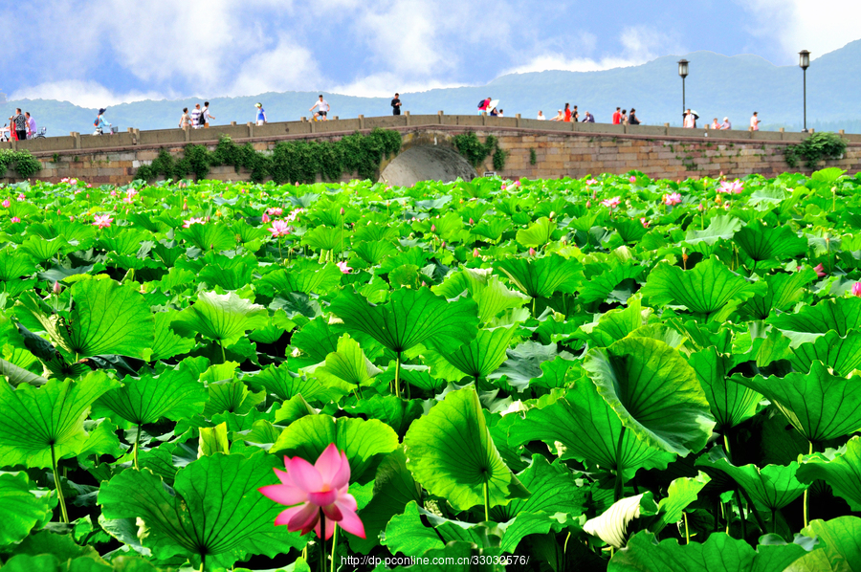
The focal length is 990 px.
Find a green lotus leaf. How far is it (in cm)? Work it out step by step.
Position in the image: (409, 319)
Opposite edges: (329, 307), (476, 324)
Size in pixels = sqrt((476 - 329)^2 + (324 - 307)^2) = 148 px
Physical size ≈ 47.0 cm
Distance from the camera = focal length * physical size / size in pixels = 990 * 47.0 / 148 = 314.4 cm
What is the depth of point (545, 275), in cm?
325.5
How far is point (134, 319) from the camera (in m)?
3.149
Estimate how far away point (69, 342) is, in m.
3.157
